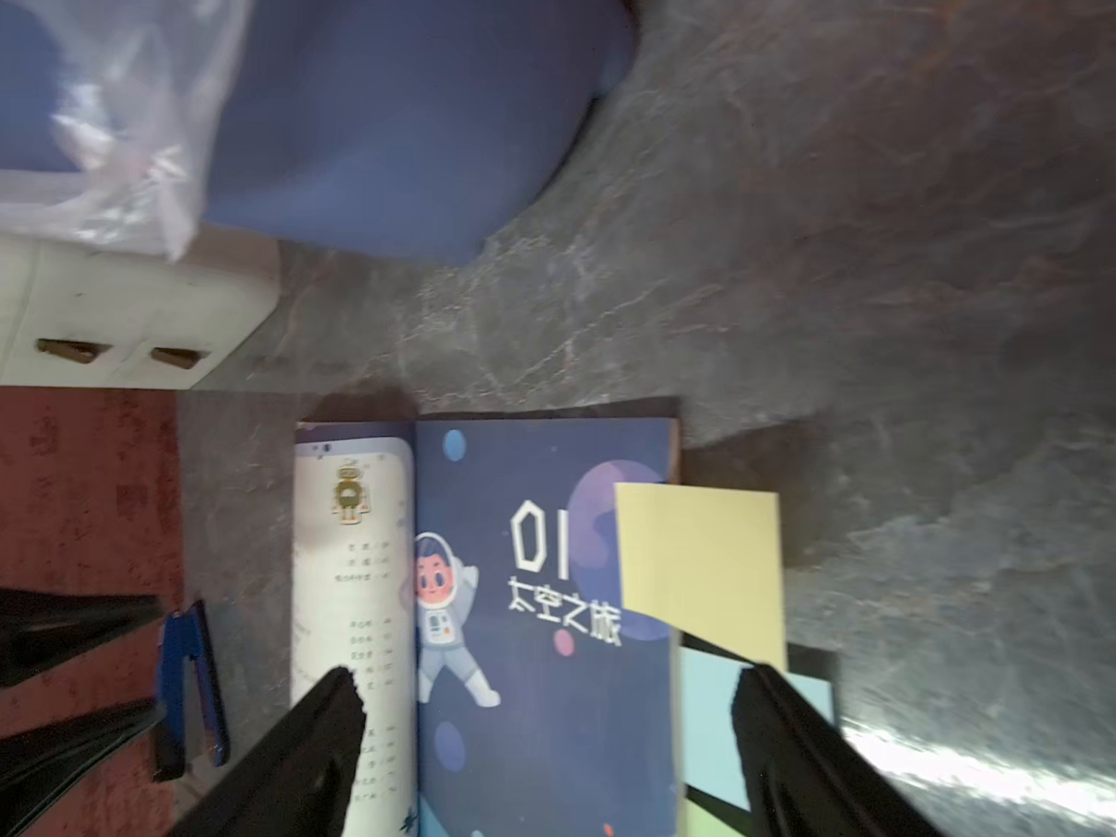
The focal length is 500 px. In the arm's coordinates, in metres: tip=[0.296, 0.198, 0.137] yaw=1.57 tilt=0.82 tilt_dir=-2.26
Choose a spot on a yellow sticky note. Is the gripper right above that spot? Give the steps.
Yellow sticky note: pixel (700, 540)
Going straight down, the gripper lands at: (734, 572)
Gap right in the picture: about -0.014 m
Gap up in the picture: about 0.008 m
Picture right, in the arm's axes = (cos(yaw), sin(yaw)) = (cos(1.57), sin(1.57)) = (0.001, 1.000)
Picture up, in the arm's axes = (-sin(yaw), cos(yaw)) = (-1.000, 0.001)
Move = gap right * picture right + gap up * picture up = -0.014 * (0.001, 1.000) + 0.008 * (-1.000, 0.001) = (-0.008, -0.014) m
New position = tip + move = (0.296, 0.198) + (-0.008, -0.014) = (0.288, 0.184) m
Distance to move = sqrt((-0.008)^2 + (-0.014)^2) = 0.016 m
Lined up (within 0.02 m)? 0.016 < 0.02, so yes
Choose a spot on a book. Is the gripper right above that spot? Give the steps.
Book: pixel (455, 549)
Going straight down, the gripper lands at: (734, 572)
Gap right in the picture: about -0.170 m
Gap up in the picture: about -0.021 m (measured parallel to the ground, though from here the point appears above the landing spot)
Picture right, in the arm's axes = (cos(yaw), sin(yaw)) = (cos(1.57), sin(1.57)) = (0.001, 1.000)
Picture up, in the arm's axes = (-sin(yaw), cos(yaw)) = (-1.000, 0.001)
Move = gap right * picture right + gap up * picture up = -0.170 * (0.001, 1.000) + (-0.021) * (-1.000, 0.001) = (0.021, -0.170) m
New position = tip + move = (0.296, 0.198) + (0.021, -0.170) = (0.317, 0.028) m
Distance to move = sqrt(0.021^2 + (-0.170)^2) = 0.171 m
Lined up (within 0.02 m)? 0.171 >= 0.02, so no
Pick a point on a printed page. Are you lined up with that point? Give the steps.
Printed page: pixel (352, 512)
Going straight down, the gripper lands at: (734, 572)
Gap right in the picture: about -0.226 m
Gap up in the picture: about -0.003 m
Picture right, in the arm's axes = (cos(yaw), sin(yaw)) = (cos(1.57), sin(1.57)) = (0.001, 1.000)
Picture up, in the arm's axes = (-sin(yaw), cos(yaw)) = (-1.000, 0.001)
Move = gap right * picture right + gap up * picture up = -0.226 * (0.001, 1.000) + (-0.003) * (-1.000, 0.001) = (0.003, -0.226) m
New position = tip + move = (0.296, 0.198) + (0.003, -0.226) = (0.299, -0.028) m
Distance to move = sqrt(0.003^2 + (-0.226)^2) = 0.226 m
Lined up (within 0.02 m)? 0.226 >= 0.02, so no
